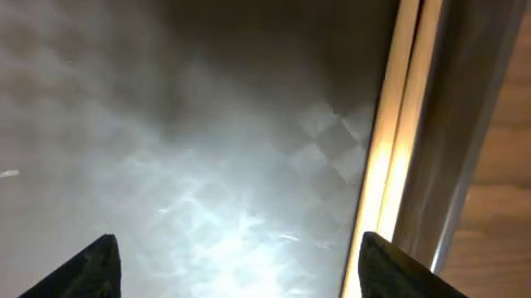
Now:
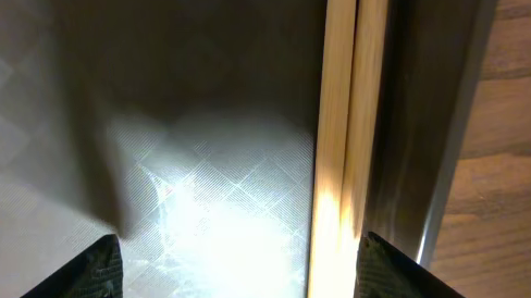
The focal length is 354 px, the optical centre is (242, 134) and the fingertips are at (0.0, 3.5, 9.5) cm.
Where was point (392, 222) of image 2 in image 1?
[417, 230]
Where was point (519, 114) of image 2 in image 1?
[522, 156]
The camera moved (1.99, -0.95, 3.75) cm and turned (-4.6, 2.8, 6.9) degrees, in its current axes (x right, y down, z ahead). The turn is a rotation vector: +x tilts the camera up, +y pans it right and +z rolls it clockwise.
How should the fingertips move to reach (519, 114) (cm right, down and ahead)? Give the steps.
Match in image 1: (522, 156)
Lens distortion: small
Corrected for the turn = (522, 156) rotated by (4.6, -2.8, -6.9) degrees = (494, 96)
Disparity in x = 494 - 519 = -25 px
Pixels from centre = 494 - 242 = 252 px
Depth = (focal length · move right - pixels from centre · move ahead) / disparity = (354 · 1.99 - 252 · 3.75) / (-25) = (704.46 - 945) / (-25) = -240.54 / (-25) = 9.6 cm
Right of the camera = (x - centre x) · depth / focal length = (519 - 242) · 9.6 / 354 = 7.5 cm
Down from the camera = (y - centre y) · depth / focal length = (114 - 134) · 9.6 / 354 = -0.5 cm
From the fingertips = (right, down, depth) - fingertips = (7.5, -0.5, 9.6) - (0.0, 3.5, 9.5) = (7.5, -4.0, 0.1) cm
Between the fingers? no
